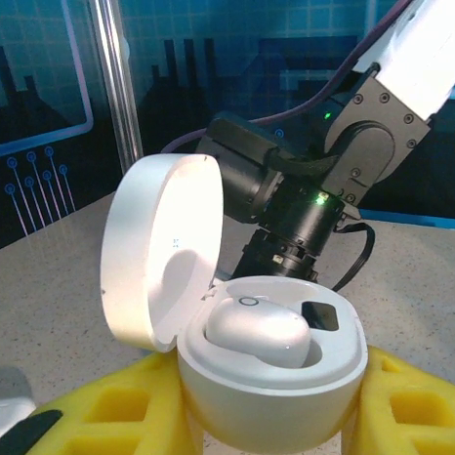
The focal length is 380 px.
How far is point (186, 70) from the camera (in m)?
0.741
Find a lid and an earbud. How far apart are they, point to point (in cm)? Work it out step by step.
Lid: at (161, 244), depth ~ 8.8 cm
Earbud: at (263, 329), depth ~ 7.0 cm
Gap in the image plane ~ 2.8 cm
Depth gap = 8.8 - 7.0 = 1.8 cm
Straight-line distance = sqrt(gap in the image plane**2 + depth gap**2) = sqrt(2.8**2 + 1.8**2) = 3.3 cm
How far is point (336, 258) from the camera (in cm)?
55.3
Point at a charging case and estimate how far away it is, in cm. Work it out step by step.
Pixel: (261, 407)
Edge pixels: (115, 195), (337, 430)
Span in pixels = sqrt((337 - 115)**2 + (430 - 195)**2) = 323 px
Physical span ~ 5.8 cm
Distance = focal length * physical span / span in pixels = 380 * 5.8 / 323 = 6.8 cm
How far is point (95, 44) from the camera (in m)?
0.740
